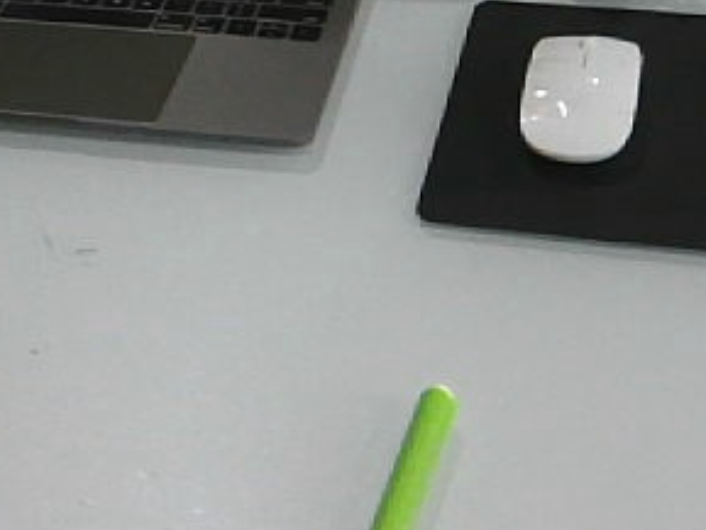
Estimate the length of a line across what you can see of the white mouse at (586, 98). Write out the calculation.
Real size ≈ 5.7 cm
Edge pixels: (524, 91), (636, 105)
Size in the image = sqrt((636 - 524)^2 + (105 - 91)^2) = 113 px
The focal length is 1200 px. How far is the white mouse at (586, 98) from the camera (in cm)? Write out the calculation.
Distance from the camera = focal length * real size / size in the image = 1200 * 5.7 / 113 = 60.5 cm
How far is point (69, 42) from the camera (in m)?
0.694
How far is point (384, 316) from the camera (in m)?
0.544
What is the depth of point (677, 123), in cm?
63.0
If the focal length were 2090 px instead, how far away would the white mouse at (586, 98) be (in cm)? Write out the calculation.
Distance from the camera = focal length * real size / size in the image = 2090 * 5.7 / 113 = 105.4 cm
